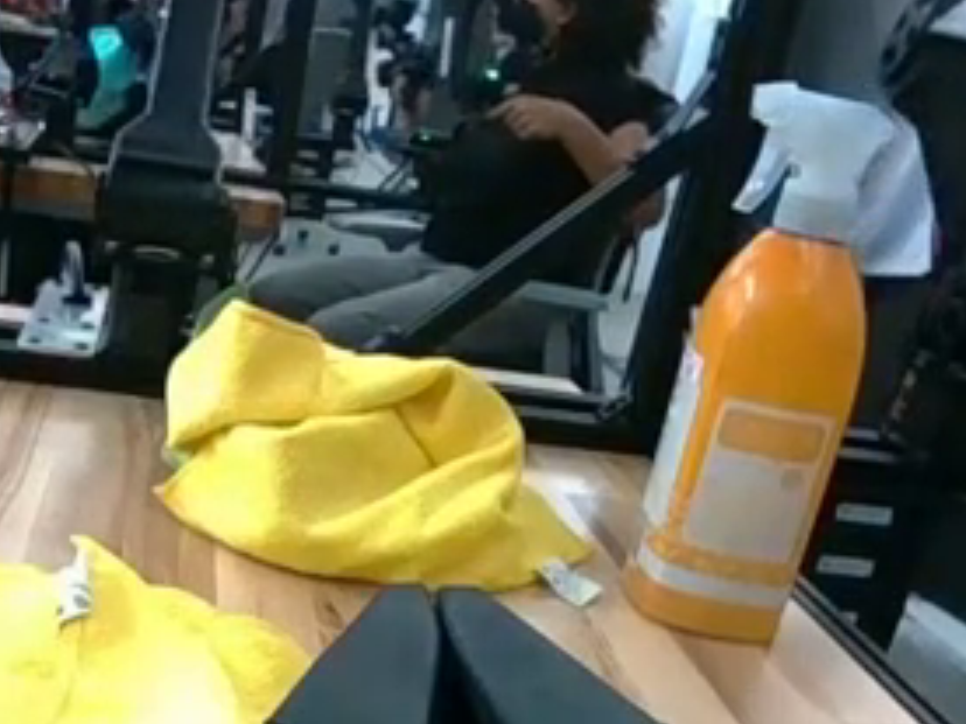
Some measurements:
Is the measured width of the yellow towel at (351, 452) below 7cm?
Answer:
no
in this photo, which way does the yellow towel at (351, 452) have to slide to end up at the small white tag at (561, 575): right or left?
Answer:
right
Toward the small white tag, does the yellow towel at (351, 452) need to move up or down in the image?
Answer:
down
